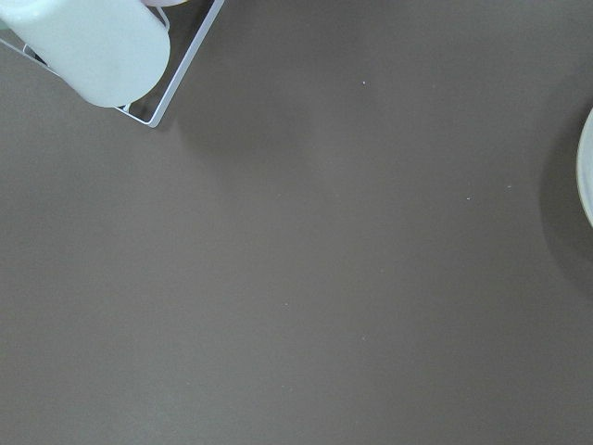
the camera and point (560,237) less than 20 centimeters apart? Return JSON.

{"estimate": false}

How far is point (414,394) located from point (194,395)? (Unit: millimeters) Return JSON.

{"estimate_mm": 193}

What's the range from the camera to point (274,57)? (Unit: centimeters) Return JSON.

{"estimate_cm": 37.5}

